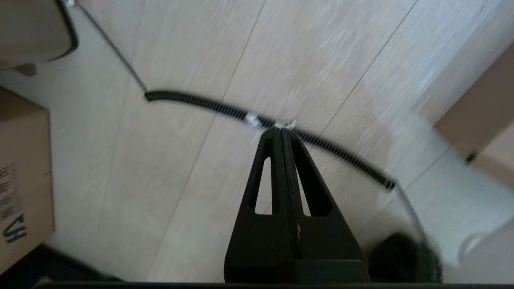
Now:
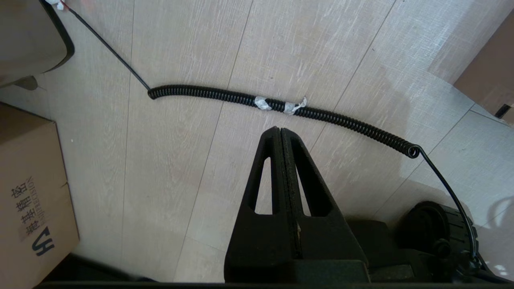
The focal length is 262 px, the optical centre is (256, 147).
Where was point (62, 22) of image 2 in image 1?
[70, 16]
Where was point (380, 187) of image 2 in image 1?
[357, 214]
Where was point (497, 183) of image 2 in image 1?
[466, 223]
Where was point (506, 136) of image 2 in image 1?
[477, 180]
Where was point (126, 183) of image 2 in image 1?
[110, 179]
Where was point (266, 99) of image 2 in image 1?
[258, 116]
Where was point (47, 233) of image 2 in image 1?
[21, 221]
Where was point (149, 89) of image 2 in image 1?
[146, 91]
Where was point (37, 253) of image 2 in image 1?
[7, 240]
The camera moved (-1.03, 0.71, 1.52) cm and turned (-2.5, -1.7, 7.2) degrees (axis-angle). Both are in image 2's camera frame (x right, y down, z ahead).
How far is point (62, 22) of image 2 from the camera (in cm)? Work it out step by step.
Same point in image 1: (70, 16)
Lens distortion: small
With the camera's turn undone = (70, 16) rotated by (2.5, 1.7, -7.2) degrees = (62, 29)
Shift in y = 29 - 22 = 7 px, too small to triangulate
Depth by eye ≈ 50.9 cm
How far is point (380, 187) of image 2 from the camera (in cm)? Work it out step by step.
Same point in image 1: (357, 214)
Lens distortion: small
With the camera's turn undone = (357, 214) rotated by (2.5, 1.7, -7.2) degrees = (372, 189)
Shift in x = 372 - 380 = -8 px, too small to triangulate
Depth by eye ≈ 54.8 cm
